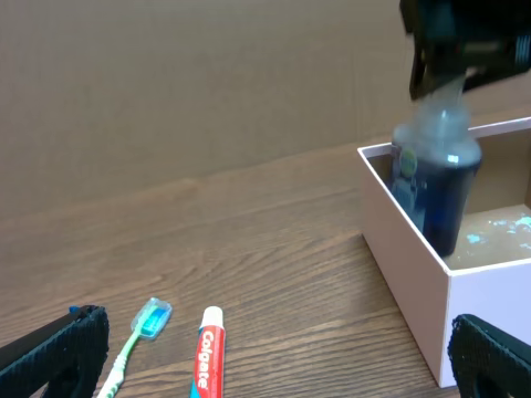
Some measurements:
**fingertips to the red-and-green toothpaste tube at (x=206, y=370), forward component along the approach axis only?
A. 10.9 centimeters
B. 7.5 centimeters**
A. 10.9 centimeters

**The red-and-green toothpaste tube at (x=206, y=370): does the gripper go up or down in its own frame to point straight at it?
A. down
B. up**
A. down

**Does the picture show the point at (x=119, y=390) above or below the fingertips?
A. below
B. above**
A. below

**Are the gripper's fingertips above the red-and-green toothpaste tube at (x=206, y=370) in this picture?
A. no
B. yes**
B. yes

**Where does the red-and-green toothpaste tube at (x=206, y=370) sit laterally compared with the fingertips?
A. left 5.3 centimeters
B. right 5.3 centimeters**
A. left 5.3 centimeters

